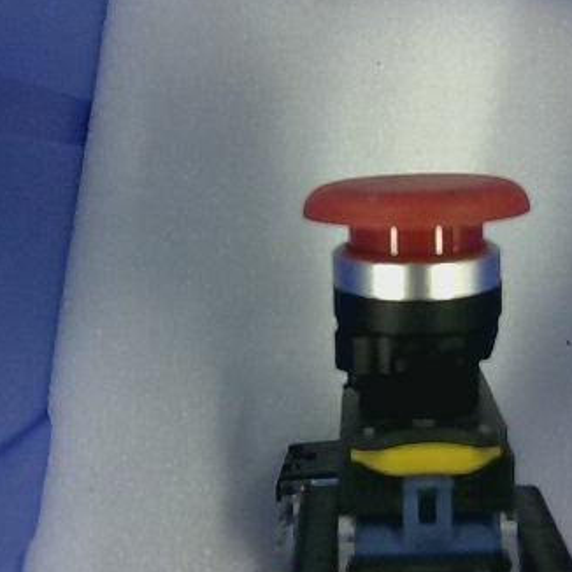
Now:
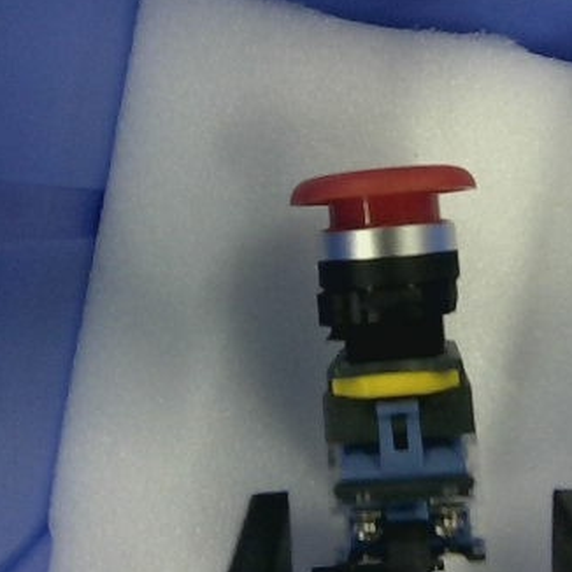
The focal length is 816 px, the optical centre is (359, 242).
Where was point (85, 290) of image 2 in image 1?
[75, 193]
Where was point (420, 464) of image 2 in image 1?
moved
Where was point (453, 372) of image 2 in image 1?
moved
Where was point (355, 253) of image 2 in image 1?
moved
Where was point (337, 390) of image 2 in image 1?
moved
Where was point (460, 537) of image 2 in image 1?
moved
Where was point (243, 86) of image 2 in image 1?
[217, 2]
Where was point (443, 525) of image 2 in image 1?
moved
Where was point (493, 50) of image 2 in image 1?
out of view
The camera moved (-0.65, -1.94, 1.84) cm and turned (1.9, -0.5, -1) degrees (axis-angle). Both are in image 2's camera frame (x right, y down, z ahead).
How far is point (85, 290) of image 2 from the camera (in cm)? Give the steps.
Same point in image 1: (75, 193)
Lens distortion: small
With the camera's turn undone = (75, 193) rotated by (-1.9, 0.5, 1) degrees = (84, 215)
Shift in y = 215 - 290 = -75 px
Pixels from centre = 215 - 242 = -27 px
Depth = (focal length * move down - pixels from centre * move ahead) / shift = (816 * (-1.94) - (-27) * 1.84) / (-75) = (-1583.04 - (-49.68)) / (-75) = -1533.36 / (-75) = 20.4 cm
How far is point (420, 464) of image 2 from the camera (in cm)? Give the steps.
Same point in image 1: it moved, so can't triangulate
Depth by eye: about 15.9 cm
